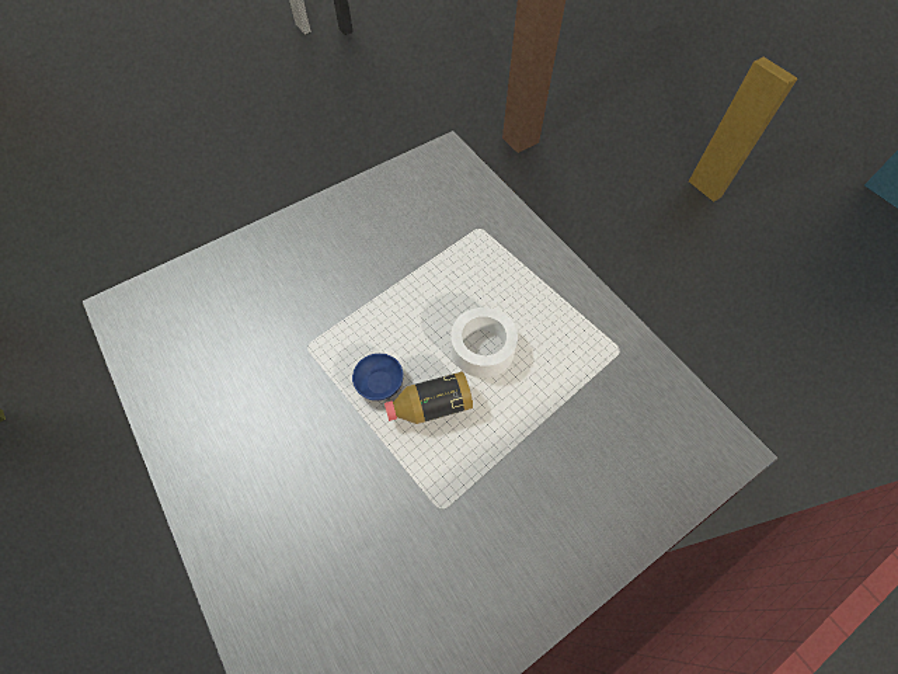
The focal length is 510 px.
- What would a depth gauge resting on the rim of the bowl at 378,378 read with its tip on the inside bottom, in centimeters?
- 3cm
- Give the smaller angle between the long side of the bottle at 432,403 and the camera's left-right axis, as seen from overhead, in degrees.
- 17 degrees
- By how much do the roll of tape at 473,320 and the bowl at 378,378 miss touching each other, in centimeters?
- 9cm
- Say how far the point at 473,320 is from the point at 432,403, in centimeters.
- 17cm
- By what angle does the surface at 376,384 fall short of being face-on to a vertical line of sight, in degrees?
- 1 degree
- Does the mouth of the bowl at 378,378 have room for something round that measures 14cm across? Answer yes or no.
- No
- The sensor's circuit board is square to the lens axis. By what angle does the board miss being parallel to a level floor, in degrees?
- 29 degrees
